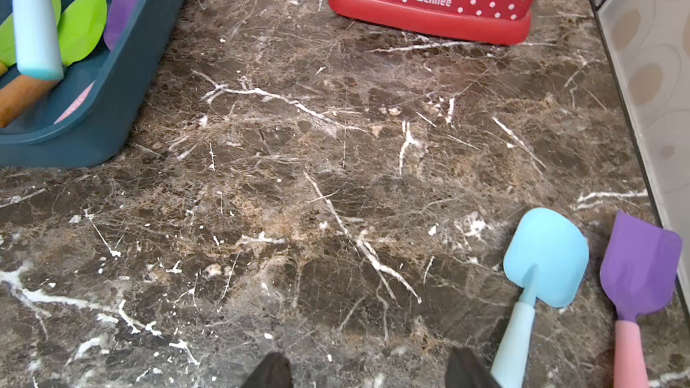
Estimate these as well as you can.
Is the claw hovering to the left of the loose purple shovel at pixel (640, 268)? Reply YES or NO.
YES
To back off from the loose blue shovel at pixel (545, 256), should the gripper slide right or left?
left
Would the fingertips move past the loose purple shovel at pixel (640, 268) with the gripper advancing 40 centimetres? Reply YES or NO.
YES
